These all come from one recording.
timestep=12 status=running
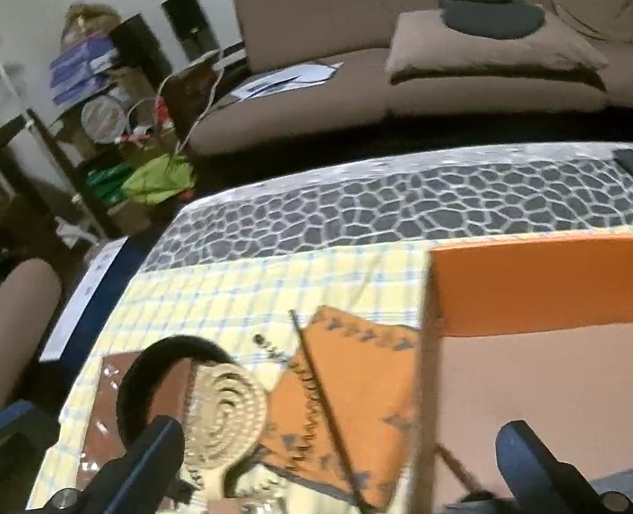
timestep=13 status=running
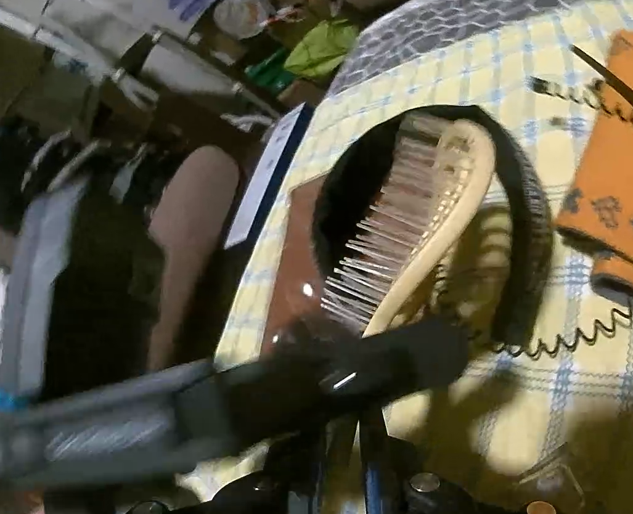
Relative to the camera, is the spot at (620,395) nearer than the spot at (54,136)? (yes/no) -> Yes
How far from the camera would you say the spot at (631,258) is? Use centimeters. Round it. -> The spot at (631,258) sits about 11 cm away.
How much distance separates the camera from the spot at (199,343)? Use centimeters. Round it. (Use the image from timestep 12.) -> Looks like 32 cm.
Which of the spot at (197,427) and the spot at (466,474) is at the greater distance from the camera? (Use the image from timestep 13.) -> The spot at (466,474) is deeper.
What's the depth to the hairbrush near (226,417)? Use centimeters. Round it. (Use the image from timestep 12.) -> It's about 27 cm away.
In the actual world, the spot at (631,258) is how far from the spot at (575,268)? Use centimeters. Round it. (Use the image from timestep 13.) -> Straight line: 3 cm.
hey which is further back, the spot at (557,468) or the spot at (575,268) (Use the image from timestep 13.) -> The spot at (575,268).
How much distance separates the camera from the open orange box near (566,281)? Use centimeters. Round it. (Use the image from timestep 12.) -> It's about 23 cm away.
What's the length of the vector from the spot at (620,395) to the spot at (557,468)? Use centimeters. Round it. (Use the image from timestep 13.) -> Looks like 4 cm.
